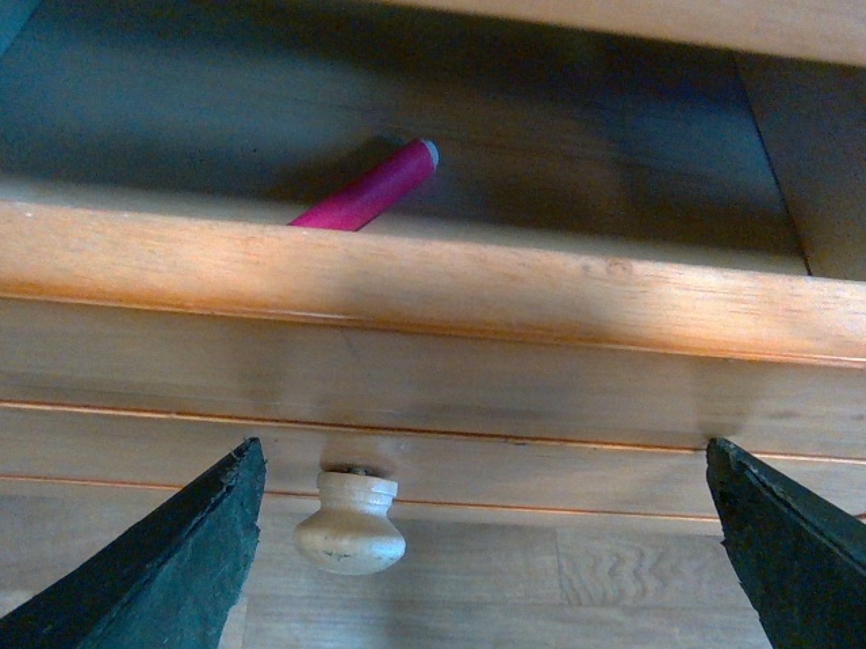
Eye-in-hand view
Operator: Looking at this frame, how far are the fingertips from the drawer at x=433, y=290?
Robot: 4.5 cm
Operator: Need depth of the pink marker from the camera.
Robot: 18.7 cm
Operator: In which lateral direction, left or right, does the knob sit relative to the gripper?
Robot: left
Operator: For the pink marker, what's the left/right correction for the gripper?
Robot: 3.1 cm to the left
